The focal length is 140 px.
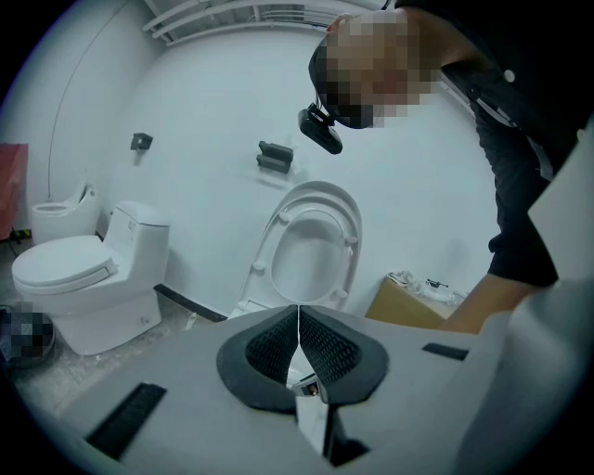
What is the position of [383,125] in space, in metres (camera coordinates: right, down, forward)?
(0.517, -0.674, 0.637)

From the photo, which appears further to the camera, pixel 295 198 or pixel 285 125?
pixel 285 125

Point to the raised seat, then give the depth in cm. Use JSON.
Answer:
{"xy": [310, 245], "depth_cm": 53.8}

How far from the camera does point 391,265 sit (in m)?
0.763

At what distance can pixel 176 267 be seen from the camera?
2.522 ft

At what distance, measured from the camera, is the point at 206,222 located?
0.739 meters

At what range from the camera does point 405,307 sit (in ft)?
1.883

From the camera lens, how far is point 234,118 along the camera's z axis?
65.3cm

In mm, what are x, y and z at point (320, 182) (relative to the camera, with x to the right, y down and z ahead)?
(90, -218, 536)

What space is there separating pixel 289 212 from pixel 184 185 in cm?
75.8

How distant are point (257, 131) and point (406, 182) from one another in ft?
3.014

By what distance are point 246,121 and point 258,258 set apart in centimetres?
79.4

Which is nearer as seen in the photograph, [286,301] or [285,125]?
[286,301]

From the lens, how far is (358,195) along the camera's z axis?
70.4 centimetres

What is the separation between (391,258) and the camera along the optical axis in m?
0.757

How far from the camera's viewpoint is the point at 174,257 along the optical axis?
0.761m

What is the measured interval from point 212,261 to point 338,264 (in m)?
0.719
